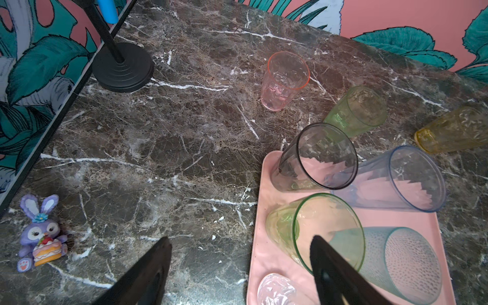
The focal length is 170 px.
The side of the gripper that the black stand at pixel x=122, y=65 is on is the left.
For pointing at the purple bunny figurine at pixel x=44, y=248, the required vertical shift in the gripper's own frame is down.
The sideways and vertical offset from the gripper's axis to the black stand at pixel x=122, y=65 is 9.1 inches left and 2.8 inches up.
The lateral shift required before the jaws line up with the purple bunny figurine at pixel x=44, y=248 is 10.0 inches left.
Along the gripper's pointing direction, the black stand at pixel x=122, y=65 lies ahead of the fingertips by 12.8 inches.
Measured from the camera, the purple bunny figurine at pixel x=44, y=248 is 8.9 inches away.
